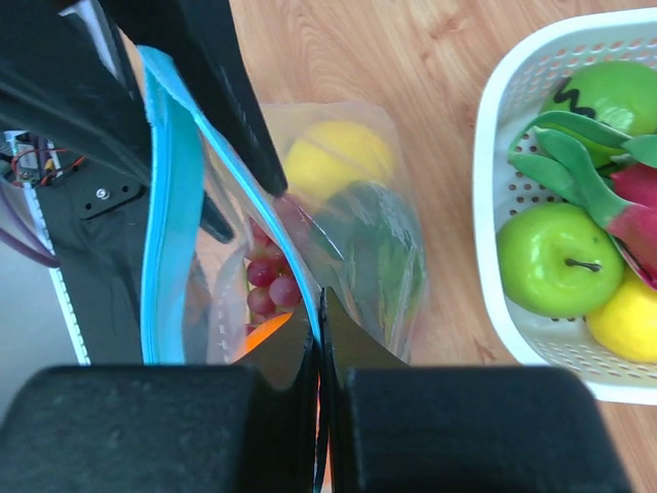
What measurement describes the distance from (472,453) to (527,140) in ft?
1.155

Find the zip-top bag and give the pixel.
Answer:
(375,252)

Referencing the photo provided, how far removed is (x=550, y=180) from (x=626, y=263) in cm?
7.2

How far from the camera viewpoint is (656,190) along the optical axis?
8.22 inches

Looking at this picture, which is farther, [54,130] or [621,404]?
[621,404]

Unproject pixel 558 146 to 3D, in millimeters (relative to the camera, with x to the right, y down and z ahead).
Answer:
(158, -66, 265)

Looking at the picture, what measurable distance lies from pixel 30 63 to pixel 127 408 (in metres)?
0.066

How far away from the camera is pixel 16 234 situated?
0.384m

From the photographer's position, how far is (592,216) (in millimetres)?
243

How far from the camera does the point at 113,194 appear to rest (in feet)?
1.210

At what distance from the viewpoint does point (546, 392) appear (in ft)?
0.108

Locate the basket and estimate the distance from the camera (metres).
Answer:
(493, 258), 0.246 metres

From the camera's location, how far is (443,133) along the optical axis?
13.47 inches

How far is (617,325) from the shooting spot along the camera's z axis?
258mm

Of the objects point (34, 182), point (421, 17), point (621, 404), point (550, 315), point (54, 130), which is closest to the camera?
point (54, 130)

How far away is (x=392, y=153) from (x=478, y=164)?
0.102 meters

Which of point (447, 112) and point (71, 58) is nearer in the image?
point (71, 58)

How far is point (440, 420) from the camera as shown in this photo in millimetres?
32

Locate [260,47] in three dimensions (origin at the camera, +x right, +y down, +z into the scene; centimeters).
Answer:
(-6.0, -18.4, 37.1)
